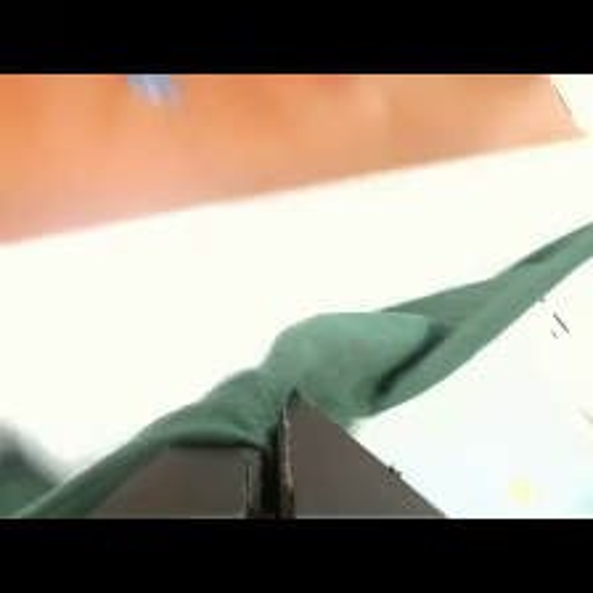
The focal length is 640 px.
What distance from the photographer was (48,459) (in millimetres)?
613

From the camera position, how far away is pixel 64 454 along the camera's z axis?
0.623 metres

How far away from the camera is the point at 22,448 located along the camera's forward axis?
2.002 feet
